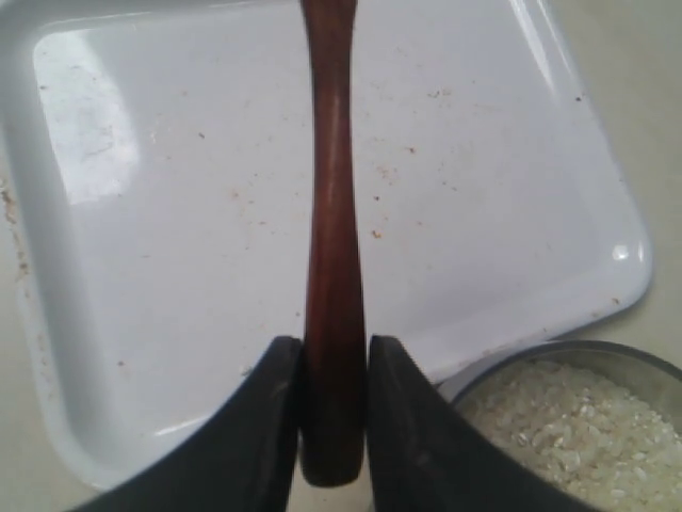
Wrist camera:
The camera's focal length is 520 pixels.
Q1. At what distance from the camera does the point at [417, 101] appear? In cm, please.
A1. The point at [417, 101] sits 24.9 cm from the camera.

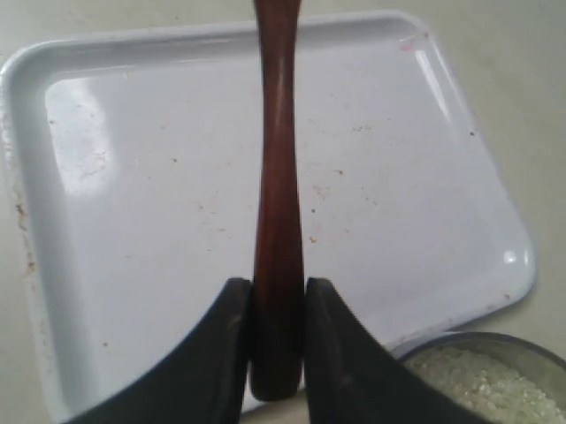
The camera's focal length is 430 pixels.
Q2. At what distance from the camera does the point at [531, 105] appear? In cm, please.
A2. The point at [531, 105] sits 31.7 cm from the camera.

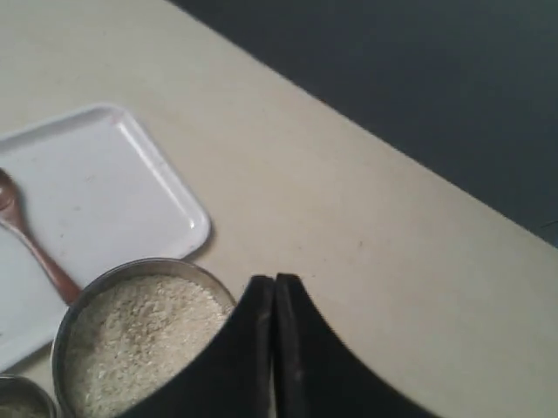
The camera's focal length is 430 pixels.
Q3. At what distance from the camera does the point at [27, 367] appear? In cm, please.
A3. The point at [27, 367] sits 33.7 cm from the camera.

